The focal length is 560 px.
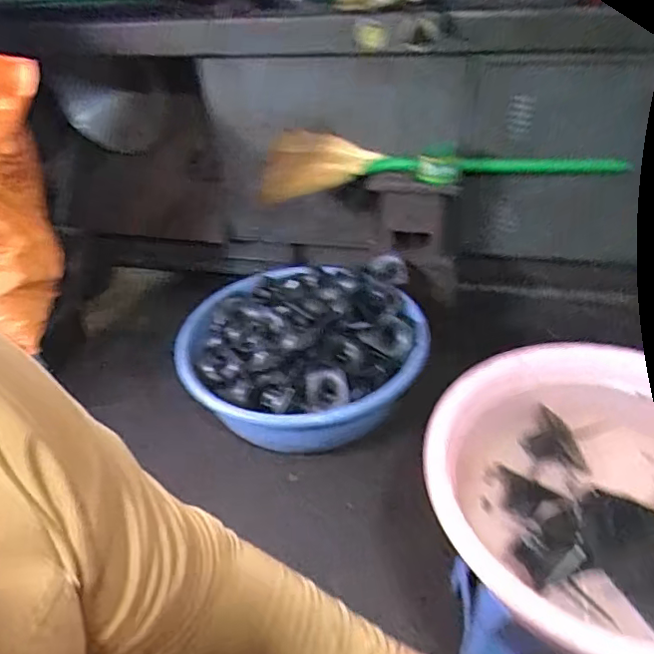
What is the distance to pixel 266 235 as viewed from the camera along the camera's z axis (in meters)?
1.964

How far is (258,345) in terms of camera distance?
1376mm

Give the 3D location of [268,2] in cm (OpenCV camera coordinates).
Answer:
(-16.4, -91.4, 158.1)

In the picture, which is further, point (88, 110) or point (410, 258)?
point (88, 110)

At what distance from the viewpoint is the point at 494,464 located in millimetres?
757

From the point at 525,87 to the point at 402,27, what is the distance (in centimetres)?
38.7

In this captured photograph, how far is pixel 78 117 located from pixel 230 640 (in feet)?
6.831

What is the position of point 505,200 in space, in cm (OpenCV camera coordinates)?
(50.8, -35.8, 159.3)

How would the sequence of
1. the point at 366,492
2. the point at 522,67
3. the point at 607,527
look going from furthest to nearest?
1. the point at 522,67
2. the point at 366,492
3. the point at 607,527

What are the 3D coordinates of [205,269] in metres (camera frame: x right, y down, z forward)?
(-0.467, -0.221, 2.165)

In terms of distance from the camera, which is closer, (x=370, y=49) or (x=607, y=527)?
(x=607, y=527)

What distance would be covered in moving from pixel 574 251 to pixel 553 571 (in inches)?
50.32

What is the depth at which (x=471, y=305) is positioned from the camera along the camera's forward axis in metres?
1.797

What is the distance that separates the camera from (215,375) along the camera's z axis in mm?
1387

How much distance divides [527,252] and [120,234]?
1498 mm

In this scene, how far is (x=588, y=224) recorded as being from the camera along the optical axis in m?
1.608

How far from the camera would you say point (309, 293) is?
154.6 cm

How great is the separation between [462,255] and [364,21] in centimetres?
71.3

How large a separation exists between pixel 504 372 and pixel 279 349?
25.57 inches

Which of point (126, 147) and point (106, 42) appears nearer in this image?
point (106, 42)

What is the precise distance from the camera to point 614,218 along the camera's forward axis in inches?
62.50

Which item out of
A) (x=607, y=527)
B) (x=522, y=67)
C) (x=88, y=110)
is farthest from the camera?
(x=88, y=110)

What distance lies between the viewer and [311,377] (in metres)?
1.312
